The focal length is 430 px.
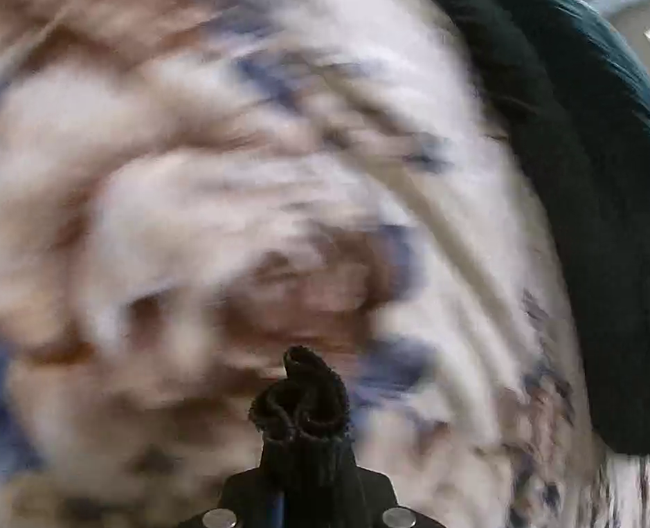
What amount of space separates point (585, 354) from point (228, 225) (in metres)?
0.463

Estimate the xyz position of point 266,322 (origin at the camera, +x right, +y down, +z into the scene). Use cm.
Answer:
(-2.3, 2.3, 16.4)

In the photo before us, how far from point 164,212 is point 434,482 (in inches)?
7.48

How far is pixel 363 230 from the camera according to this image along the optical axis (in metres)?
0.222

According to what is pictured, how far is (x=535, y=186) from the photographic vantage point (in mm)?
475

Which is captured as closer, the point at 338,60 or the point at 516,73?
the point at 338,60

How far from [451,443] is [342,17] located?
0.321 m

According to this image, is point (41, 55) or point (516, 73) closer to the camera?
point (41, 55)

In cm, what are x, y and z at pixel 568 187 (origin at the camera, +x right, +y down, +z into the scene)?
(29.8, -10.3, 45.4)

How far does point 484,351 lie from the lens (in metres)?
0.269

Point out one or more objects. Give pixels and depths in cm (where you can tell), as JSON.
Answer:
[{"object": "black fabric", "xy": [304, 403]}, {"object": "blanket", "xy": [58, 202], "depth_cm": 12.2}, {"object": "dark teal cushion", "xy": [612, 216], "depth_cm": 42.5}]

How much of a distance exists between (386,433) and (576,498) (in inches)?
13.20

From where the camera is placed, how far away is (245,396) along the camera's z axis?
0.148 m

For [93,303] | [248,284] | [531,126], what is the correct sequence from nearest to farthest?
[93,303], [248,284], [531,126]

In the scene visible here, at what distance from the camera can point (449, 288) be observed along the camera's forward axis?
26.2 centimetres

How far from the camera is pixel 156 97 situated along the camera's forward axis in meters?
0.162

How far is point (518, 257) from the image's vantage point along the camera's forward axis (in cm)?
36.1

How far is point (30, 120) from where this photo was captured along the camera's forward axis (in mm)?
122
